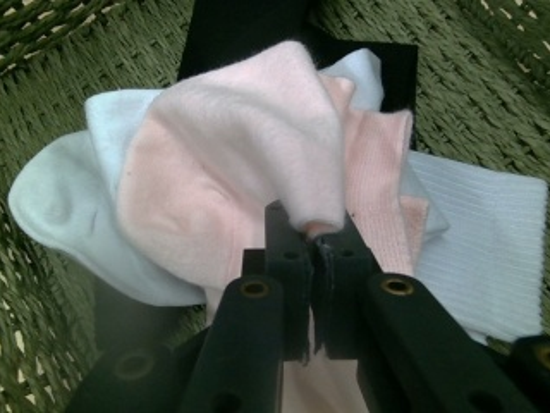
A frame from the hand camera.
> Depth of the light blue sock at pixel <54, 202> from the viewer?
Close to 16.2 centimetres.
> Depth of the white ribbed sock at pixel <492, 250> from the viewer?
Close to 15.1 centimetres.
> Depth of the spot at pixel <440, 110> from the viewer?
Close to 17.8 centimetres.
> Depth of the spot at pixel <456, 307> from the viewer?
Close to 14.4 centimetres.
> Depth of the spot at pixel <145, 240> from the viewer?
Close to 12.4 centimetres.
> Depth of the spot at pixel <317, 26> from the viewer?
Close to 18.7 centimetres.
